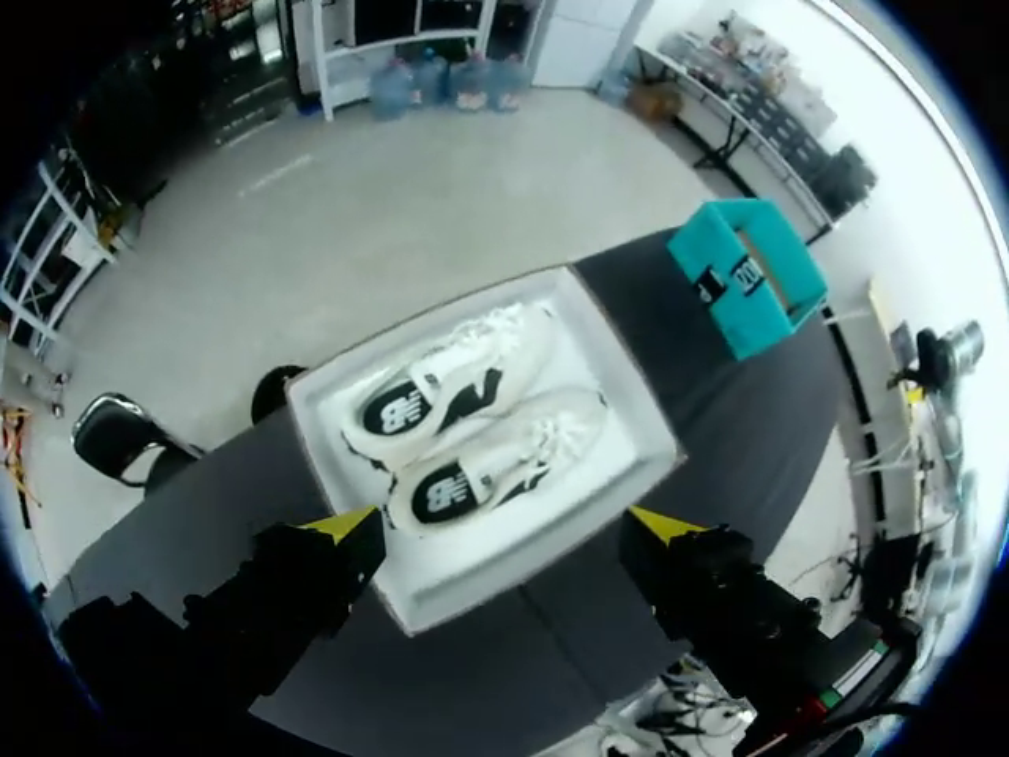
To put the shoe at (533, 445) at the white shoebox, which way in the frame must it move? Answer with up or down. down
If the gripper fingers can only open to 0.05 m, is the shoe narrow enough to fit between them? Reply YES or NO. NO
